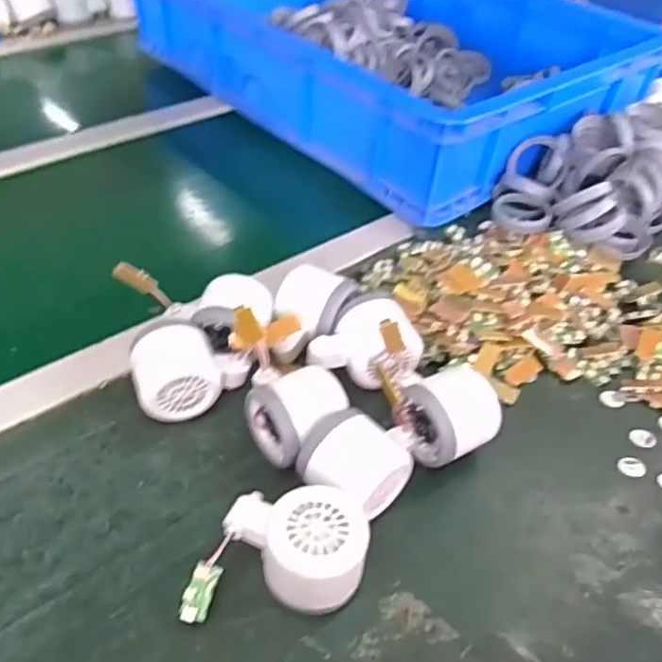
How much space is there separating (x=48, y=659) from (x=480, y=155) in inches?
22.38

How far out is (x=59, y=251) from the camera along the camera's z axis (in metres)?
0.789

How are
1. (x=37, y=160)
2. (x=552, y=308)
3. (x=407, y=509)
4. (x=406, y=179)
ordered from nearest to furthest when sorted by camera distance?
(x=407, y=509)
(x=552, y=308)
(x=406, y=179)
(x=37, y=160)

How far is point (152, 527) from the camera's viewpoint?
1.311 ft

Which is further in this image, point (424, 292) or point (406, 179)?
point (406, 179)

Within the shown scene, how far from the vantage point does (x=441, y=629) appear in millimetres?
367

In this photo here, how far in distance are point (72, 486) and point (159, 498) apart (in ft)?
0.197

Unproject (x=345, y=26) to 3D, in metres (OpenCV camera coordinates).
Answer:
(0.017, -0.386, 0.845)

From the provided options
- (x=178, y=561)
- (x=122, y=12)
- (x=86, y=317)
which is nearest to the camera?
(x=178, y=561)

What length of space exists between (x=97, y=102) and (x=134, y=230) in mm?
406

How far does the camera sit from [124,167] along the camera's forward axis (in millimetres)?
797

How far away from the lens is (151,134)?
0.803 metres

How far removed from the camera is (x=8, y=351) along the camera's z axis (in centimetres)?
78.8

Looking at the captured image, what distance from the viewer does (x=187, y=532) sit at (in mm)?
397

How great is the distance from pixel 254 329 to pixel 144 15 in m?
0.656

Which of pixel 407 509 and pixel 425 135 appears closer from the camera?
pixel 407 509

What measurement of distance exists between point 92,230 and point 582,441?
0.620 m

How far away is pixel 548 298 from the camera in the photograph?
0.586m

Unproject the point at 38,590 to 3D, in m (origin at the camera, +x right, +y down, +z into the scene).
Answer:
(-0.173, 0.154, 0.362)

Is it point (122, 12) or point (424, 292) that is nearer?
point (424, 292)

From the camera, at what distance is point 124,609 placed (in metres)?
0.358

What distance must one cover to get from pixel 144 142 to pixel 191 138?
0.196 ft

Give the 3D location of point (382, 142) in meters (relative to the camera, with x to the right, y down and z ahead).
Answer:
(0.050, -0.188, 0.658)
